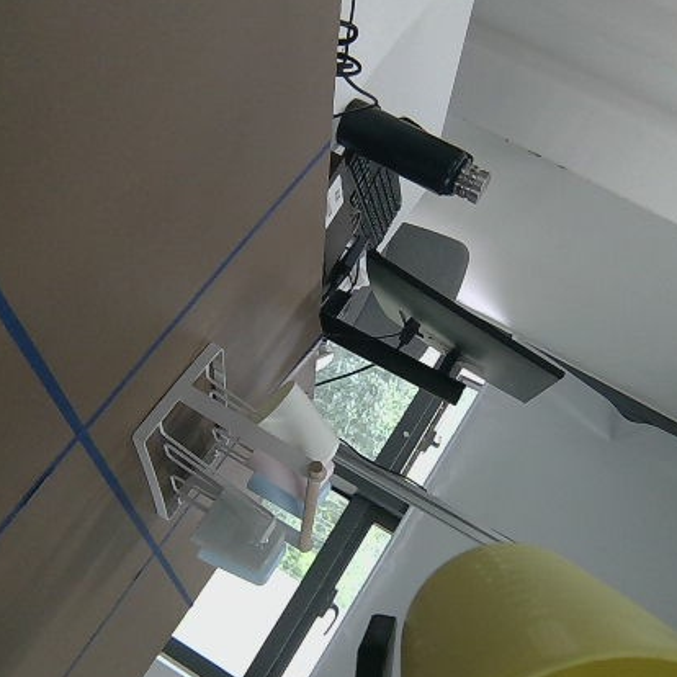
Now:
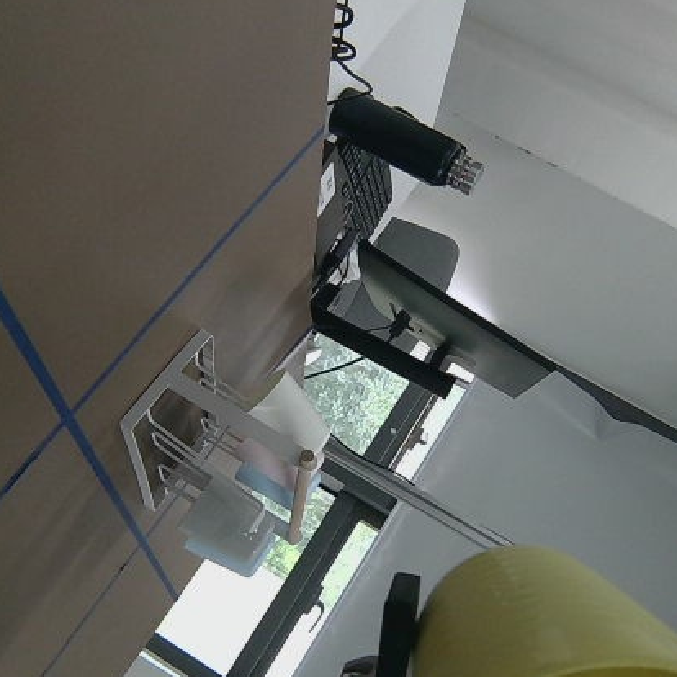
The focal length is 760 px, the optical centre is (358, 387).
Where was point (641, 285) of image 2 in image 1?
[653, 286]
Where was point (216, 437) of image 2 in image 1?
[228, 447]
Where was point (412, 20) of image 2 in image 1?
[418, 30]
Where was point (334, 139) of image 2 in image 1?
[341, 151]
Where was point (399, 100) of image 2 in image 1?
[406, 110]
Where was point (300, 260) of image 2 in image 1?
[308, 273]
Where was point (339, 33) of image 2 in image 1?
[344, 49]
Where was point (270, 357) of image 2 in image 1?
[280, 368]
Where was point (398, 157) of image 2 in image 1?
[405, 168]
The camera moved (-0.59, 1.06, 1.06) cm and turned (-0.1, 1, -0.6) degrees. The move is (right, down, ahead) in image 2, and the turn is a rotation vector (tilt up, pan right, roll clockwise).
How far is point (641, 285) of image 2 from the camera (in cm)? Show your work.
Match in image 1: (653, 286)
Lens distortion: small
Corrected for the turn = (653, 286) rotated by (0.1, -1, 0.6) degrees = (639, 288)
Disparity in y = 288 − 285 = 3 px, too small to triangulate
Estimated depth ≈ 248.0 cm
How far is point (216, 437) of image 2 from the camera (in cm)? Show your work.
Match in image 1: (228, 447)
Lens distortion: small
Corrected for the turn = (228, 447) rotated by (0.1, -1, 0.6) degrees = (214, 444)
Disparity in y = 444 − 437 = 7 px, too small to triangulate
Estimated depth ≈ 94.1 cm
